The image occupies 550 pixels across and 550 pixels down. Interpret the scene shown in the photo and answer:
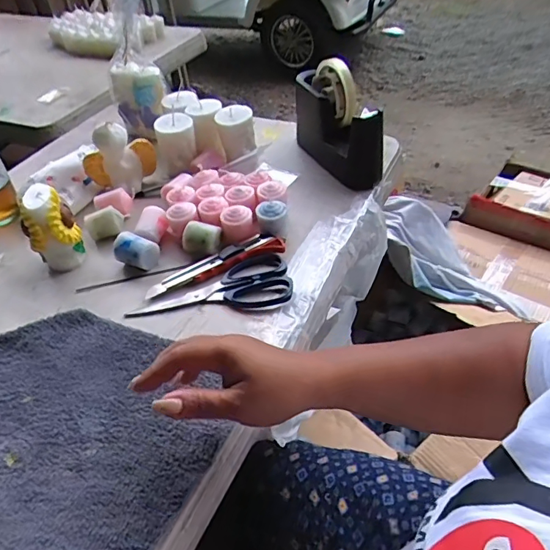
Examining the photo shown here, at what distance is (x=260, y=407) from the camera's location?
339 millimetres

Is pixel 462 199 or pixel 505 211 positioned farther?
pixel 462 199

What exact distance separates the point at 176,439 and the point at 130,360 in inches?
4.17

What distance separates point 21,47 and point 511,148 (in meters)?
1.85

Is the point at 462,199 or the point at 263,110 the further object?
the point at 263,110

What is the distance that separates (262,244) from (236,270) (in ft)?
0.15

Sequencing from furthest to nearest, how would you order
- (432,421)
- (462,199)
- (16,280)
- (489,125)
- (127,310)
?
(489,125) > (462,199) > (16,280) > (127,310) > (432,421)

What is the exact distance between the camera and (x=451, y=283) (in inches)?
35.41

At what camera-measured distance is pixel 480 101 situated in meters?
2.54

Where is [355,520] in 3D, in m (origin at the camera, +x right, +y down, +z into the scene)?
(0.080, 0.241, 0.481)

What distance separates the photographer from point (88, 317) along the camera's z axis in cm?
53.8

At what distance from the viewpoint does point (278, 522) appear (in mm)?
532

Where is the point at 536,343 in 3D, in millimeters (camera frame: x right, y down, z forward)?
(200, 53, 374)

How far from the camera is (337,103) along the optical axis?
66.3 centimetres

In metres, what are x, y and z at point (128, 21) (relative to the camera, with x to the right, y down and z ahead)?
(-0.229, -0.396, 0.763)

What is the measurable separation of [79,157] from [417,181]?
5.379 ft

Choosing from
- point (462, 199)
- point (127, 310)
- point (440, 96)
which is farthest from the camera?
point (440, 96)

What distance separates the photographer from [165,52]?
1281mm

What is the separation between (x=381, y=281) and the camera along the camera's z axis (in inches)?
40.36

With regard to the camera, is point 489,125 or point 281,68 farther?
point 281,68

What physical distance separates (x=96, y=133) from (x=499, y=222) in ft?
3.38

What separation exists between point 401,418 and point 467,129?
7.444 ft

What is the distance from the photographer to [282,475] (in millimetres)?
562
